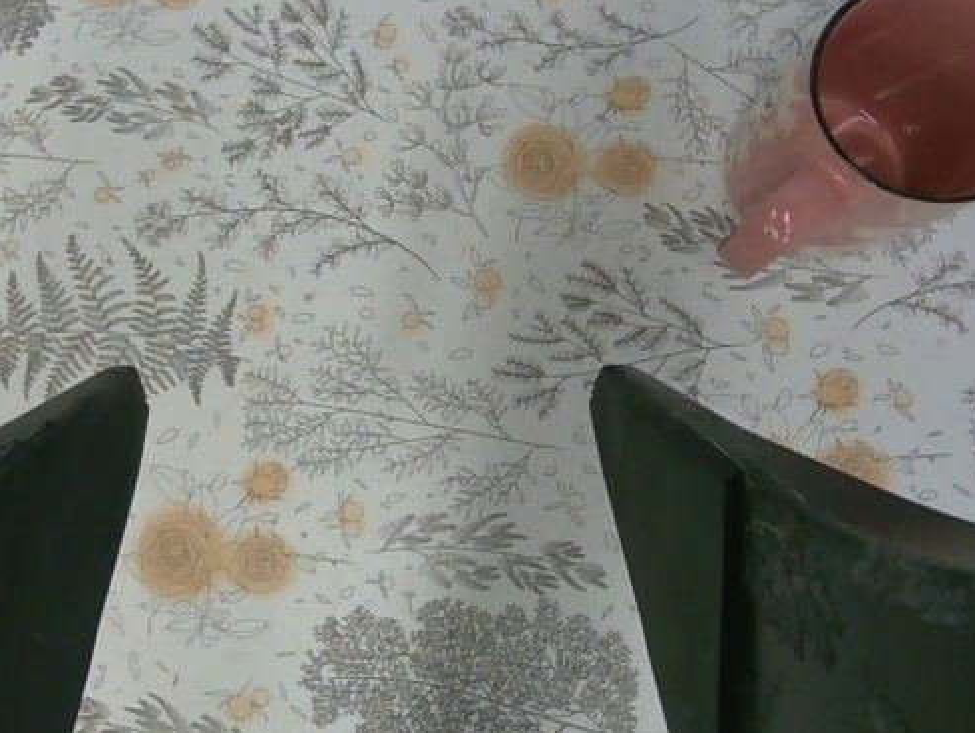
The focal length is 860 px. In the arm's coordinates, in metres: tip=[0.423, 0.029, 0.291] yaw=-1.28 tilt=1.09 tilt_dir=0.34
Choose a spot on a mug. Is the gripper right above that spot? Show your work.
Mug: at (912, 118)
Going straight down, the gripper lands at: (432, 436)
Offset right in the image ~ 0.220 m
Offset up in the image ~ 0.136 m
Image right, in the arm's axes = (cos(yaw), sin(yaw)) = (cos(-1.28), sin(-1.28)) = (0.287, -0.958)
Image up, in the arm's axes = (-sin(yaw), cos(yaw)) = (0.958, 0.287)
Move = offset right * image right + offset up * image up = 0.220 * (0.287, -0.958) + 0.136 * (0.958, 0.287) = (0.193, -0.172) m
Goal = tip + move = (0.423, 0.029) + (0.193, -0.172) = (0.616, -0.143) m
Length of the move = sqrt(0.193**2 + (-0.172)**2) = 0.259 m
Lined up (within 0.02 m)? 0.259 >= 0.02, so no
